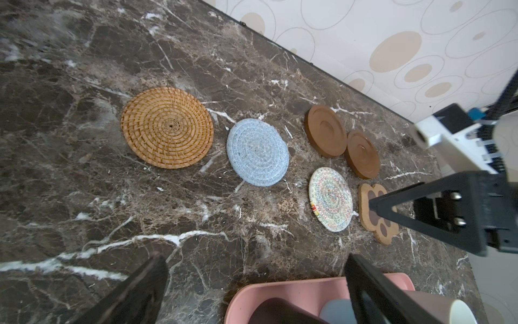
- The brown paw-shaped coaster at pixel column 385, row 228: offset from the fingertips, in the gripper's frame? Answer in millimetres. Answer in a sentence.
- The TCP reaches the brown paw-shaped coaster at pixel column 385, row 228 after a tool-frame translation of 270 millimeters right, 193 millimeters down and 212 millimeters forward.
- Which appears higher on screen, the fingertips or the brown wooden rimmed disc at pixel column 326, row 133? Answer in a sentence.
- In the photo, the brown wooden rimmed disc at pixel column 326, row 133 appears higher than the fingertips.
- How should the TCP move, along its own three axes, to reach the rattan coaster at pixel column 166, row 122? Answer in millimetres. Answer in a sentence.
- Measured from the fingertips in the gripper frame, the rattan coaster at pixel column 166, row 122 lies 112 millimeters left, 27 millimeters up and 168 millimeters forward.
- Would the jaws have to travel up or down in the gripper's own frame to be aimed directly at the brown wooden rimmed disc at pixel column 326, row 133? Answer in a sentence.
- To aim directly at the brown wooden rimmed disc at pixel column 326, row 133, the end effector must shift, in its own frame, down.
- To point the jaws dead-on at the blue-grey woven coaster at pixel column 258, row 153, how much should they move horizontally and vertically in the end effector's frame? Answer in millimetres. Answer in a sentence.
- The in-plane displacement from the gripper axis to the blue-grey woven coaster at pixel column 258, row 153 amounts to 5 millimeters right and 26 millimeters down.
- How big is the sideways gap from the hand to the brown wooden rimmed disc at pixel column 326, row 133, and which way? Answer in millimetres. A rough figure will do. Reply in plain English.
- For the brown wooden rimmed disc at pixel column 326, row 133: 148 millimeters right.
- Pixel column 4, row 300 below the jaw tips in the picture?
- Yes.
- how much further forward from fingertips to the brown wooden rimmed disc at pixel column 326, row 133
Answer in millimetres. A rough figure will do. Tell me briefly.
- 295 millimeters ahead.
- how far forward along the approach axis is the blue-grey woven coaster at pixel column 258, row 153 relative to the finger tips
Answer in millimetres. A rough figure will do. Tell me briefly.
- 194 millimeters more.
